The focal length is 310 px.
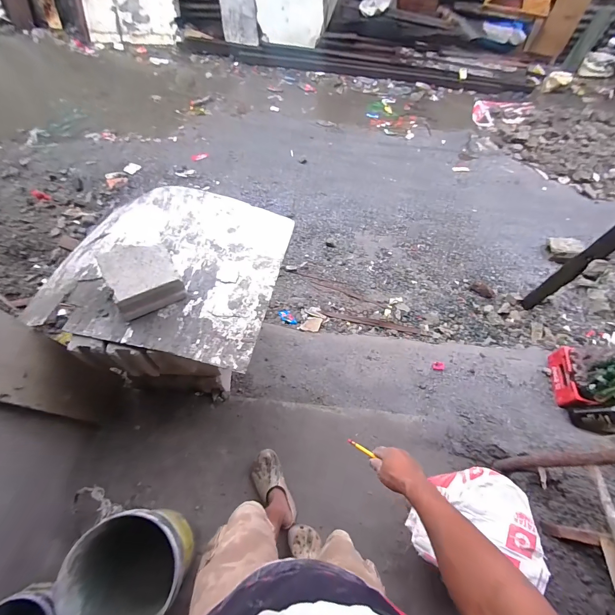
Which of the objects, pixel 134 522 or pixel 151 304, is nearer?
pixel 151 304

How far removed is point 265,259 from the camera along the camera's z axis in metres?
1.223

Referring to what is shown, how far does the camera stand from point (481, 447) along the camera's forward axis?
4.341ft

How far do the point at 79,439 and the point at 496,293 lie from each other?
2.528 meters

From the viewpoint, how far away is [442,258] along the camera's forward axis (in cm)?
246.5

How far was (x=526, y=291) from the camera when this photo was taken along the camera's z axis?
7.322 feet

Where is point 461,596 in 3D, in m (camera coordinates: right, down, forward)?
(0.182, 0.344, 0.352)

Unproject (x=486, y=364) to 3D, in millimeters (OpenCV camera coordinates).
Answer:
(966, 312, 1666)

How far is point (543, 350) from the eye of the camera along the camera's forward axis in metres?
1.804

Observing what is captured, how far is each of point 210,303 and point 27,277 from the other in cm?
197.2

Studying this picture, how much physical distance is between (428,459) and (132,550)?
4.023 ft

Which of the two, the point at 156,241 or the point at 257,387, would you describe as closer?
the point at 156,241

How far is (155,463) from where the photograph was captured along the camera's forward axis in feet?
4.331

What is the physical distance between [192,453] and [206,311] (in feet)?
2.315

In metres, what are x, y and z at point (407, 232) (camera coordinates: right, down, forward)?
(0.820, -0.611, 2.605)

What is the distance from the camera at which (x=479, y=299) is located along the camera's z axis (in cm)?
216.8

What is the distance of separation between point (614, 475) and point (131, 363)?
1.762 meters

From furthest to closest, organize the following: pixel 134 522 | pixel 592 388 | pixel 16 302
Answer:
1. pixel 16 302
2. pixel 592 388
3. pixel 134 522

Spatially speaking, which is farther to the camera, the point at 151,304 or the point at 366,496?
the point at 366,496

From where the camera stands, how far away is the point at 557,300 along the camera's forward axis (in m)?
2.176

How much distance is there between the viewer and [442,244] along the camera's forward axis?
256.5cm

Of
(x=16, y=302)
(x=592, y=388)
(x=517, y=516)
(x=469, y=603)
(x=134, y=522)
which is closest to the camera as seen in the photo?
(x=469, y=603)

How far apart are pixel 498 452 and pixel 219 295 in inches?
50.60
